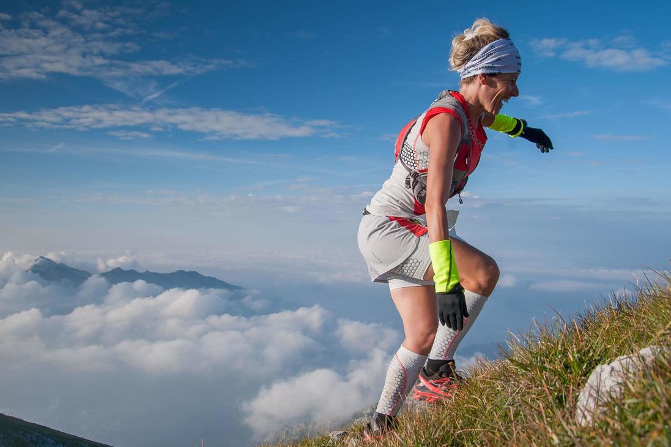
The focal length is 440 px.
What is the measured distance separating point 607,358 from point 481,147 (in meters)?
2.28

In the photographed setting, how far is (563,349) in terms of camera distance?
3.50 m

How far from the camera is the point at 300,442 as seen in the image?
7397mm

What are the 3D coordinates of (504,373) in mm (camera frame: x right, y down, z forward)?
(1399, 1237, 3766)

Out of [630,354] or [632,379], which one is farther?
[630,354]

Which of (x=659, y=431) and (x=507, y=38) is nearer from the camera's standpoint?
(x=659, y=431)

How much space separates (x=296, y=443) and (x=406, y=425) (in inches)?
177

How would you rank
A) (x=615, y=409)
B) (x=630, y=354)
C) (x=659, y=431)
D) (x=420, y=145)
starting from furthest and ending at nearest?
(x=420, y=145) → (x=630, y=354) → (x=615, y=409) → (x=659, y=431)

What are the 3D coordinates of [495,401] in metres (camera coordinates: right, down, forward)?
(1.21, 1.34, 3.45)

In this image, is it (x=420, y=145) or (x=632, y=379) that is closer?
(x=632, y=379)

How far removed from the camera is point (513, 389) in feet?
11.2

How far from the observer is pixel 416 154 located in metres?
4.39

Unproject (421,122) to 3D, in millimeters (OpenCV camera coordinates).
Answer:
(833, -1001, 4285)

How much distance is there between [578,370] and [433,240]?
144cm

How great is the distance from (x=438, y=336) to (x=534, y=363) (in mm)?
1528

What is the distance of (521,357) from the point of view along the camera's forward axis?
3725mm

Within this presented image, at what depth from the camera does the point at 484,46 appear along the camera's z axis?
448 cm

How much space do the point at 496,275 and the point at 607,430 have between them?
243cm

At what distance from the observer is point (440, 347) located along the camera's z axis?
16.2 feet

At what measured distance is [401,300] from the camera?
458 cm

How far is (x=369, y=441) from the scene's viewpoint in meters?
4.36

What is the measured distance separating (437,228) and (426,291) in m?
0.83

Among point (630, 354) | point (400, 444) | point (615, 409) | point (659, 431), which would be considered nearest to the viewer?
point (659, 431)
